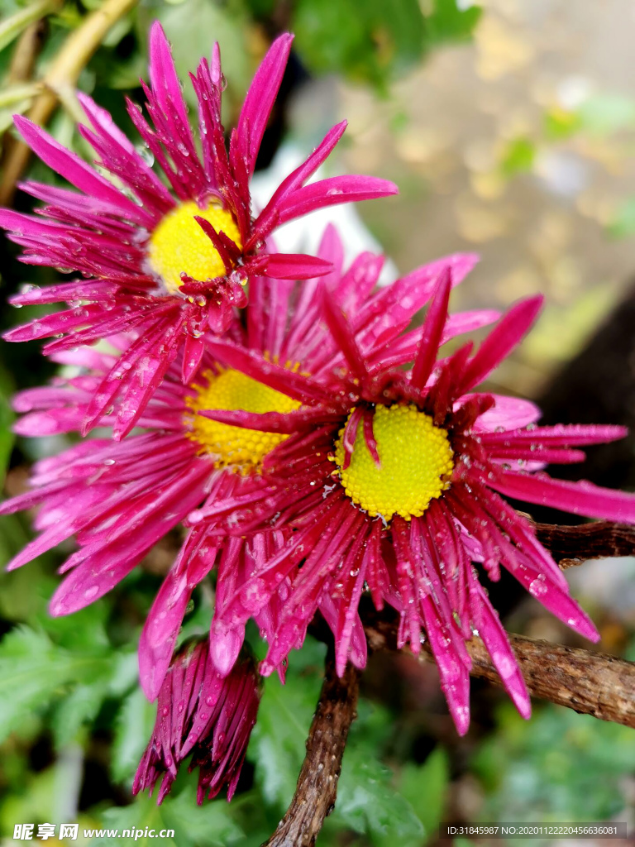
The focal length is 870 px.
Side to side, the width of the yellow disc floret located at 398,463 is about 15 mm.
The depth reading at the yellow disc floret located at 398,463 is 119 mm.
